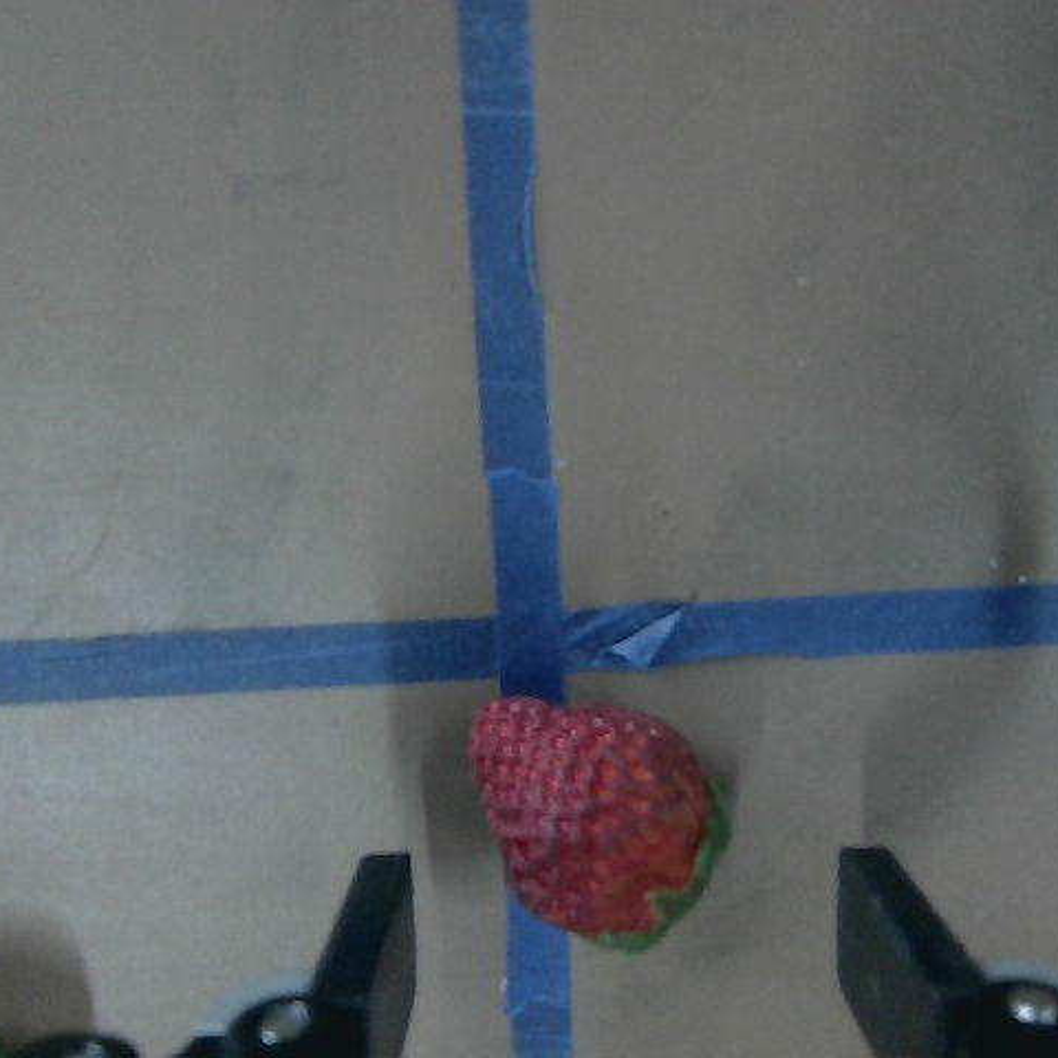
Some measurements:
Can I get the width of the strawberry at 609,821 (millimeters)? Approximately 33 millimeters.
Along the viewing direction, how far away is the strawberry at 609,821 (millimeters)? Approximately 135 millimeters.
